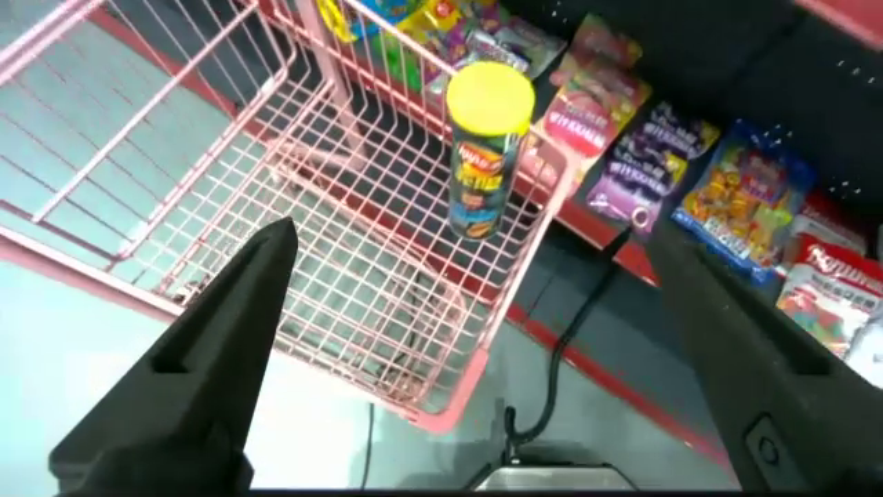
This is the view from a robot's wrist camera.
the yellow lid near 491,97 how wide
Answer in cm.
7.0 cm
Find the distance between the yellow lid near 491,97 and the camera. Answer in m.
0.357 m
